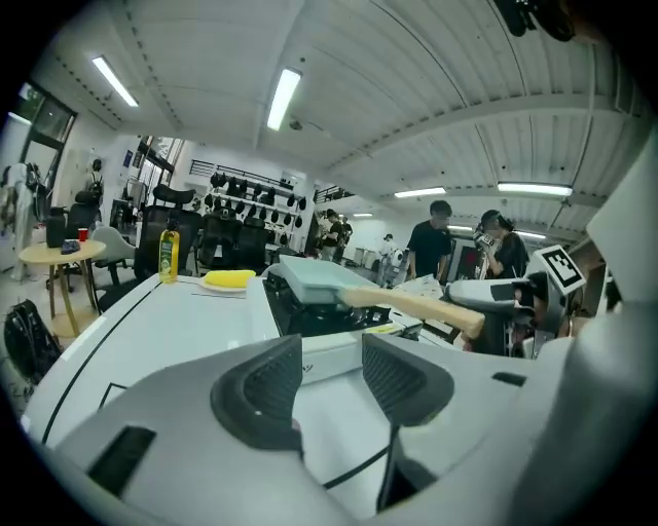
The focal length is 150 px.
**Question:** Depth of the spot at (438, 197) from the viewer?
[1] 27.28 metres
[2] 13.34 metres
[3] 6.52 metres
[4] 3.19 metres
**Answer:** 4

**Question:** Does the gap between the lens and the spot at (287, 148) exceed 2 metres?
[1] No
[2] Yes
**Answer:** 2

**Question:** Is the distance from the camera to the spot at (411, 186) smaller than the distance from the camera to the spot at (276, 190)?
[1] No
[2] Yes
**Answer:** 1

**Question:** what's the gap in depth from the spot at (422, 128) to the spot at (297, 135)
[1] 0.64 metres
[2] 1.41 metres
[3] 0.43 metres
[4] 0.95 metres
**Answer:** 4

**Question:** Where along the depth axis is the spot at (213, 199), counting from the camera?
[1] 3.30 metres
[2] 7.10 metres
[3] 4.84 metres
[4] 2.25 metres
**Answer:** 4

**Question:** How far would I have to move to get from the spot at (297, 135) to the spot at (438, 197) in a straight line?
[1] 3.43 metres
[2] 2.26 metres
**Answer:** 1

